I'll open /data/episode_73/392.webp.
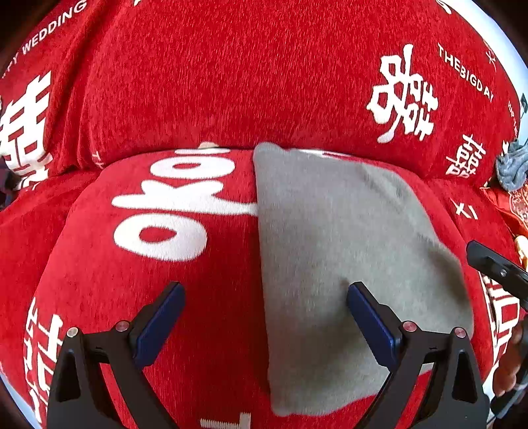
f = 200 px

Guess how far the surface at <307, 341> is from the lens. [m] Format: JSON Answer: {"value_m": 0.114}
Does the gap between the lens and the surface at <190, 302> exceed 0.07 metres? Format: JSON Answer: {"value": true}
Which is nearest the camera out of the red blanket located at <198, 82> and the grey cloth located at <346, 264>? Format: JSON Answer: {"value": "grey cloth"}
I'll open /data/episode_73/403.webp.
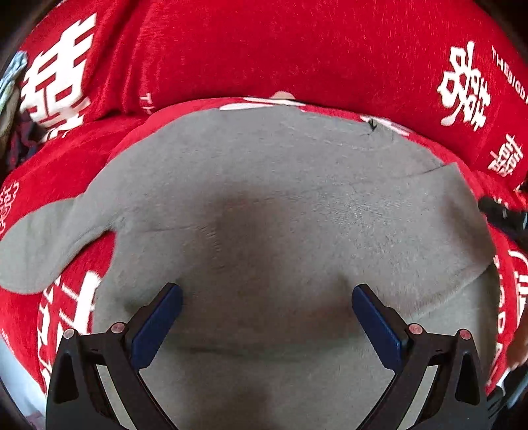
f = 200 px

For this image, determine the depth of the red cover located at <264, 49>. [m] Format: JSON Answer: {"value_m": 0.199}
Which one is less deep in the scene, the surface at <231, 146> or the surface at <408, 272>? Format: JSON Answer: {"value": "surface at <408, 272>"}
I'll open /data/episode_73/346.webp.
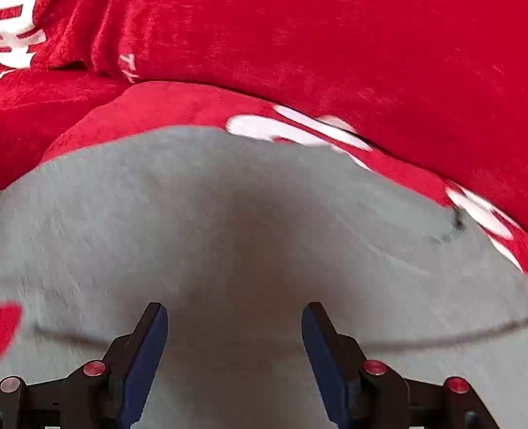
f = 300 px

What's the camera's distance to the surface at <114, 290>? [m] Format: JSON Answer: {"value_m": 0.152}
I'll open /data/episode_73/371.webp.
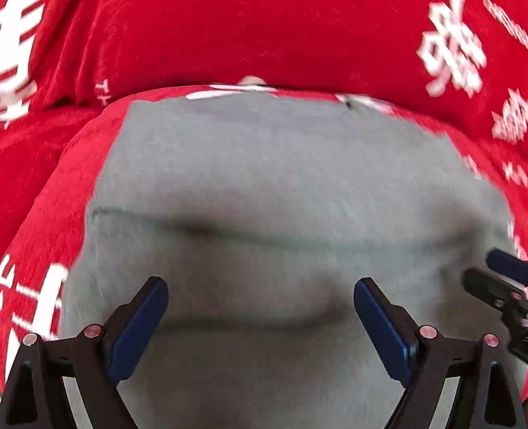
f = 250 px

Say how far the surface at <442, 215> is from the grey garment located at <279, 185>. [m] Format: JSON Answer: {"value_m": 0.157}
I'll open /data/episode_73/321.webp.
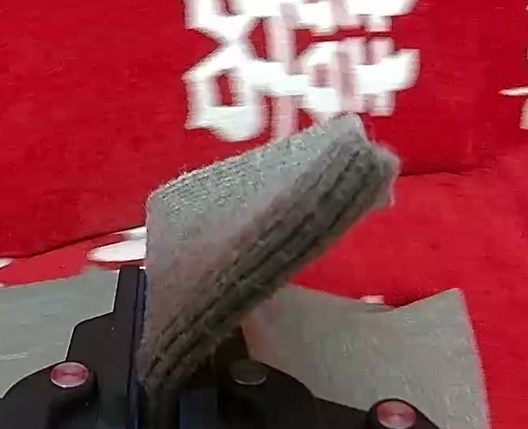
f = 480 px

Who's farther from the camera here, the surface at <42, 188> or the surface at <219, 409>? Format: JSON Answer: {"value": "surface at <42, 188>"}
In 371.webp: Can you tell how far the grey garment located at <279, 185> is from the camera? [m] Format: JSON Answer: {"value_m": 0.191}
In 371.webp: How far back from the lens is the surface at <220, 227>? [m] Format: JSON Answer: {"value_m": 0.159}
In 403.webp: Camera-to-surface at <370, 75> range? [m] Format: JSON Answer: {"value_m": 0.209}
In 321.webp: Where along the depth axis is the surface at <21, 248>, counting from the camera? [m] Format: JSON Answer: {"value_m": 0.408}
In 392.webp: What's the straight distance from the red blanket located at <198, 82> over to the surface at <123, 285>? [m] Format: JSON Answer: {"value_m": 0.266}
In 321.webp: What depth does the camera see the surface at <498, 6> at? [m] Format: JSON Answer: {"value_m": 0.386}
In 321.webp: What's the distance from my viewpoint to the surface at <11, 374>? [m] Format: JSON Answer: {"value_m": 0.307}
